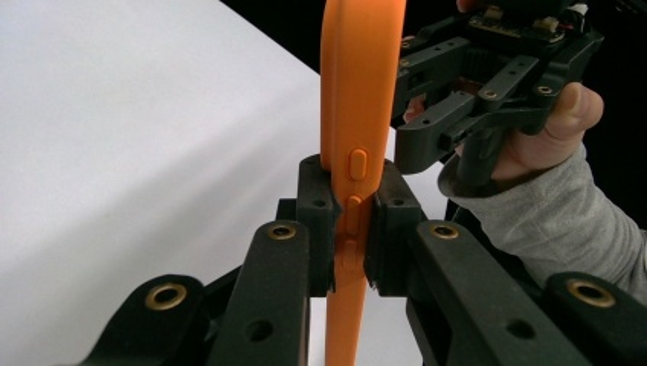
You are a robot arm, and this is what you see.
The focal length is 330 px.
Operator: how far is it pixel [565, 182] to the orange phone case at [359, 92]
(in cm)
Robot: Approx. 25.0 cm
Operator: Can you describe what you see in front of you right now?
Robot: My dark gripper jaws are closed around an upright orange object with small raised buttons on its edge. On the right, a hand coming out of a grey sleeve holds another dark mechanical gripper. Behind them are a plain white surface and a black background.
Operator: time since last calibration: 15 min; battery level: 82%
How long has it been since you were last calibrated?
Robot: 15 minutes.
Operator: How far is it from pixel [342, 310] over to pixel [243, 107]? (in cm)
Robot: Approx. 32.2 cm
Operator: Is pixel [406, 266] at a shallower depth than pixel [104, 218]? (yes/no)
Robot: Yes
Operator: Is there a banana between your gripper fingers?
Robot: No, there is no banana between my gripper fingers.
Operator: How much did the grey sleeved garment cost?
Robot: I can't tell its price.
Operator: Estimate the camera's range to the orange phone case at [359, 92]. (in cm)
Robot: Approx. 6.1 cm
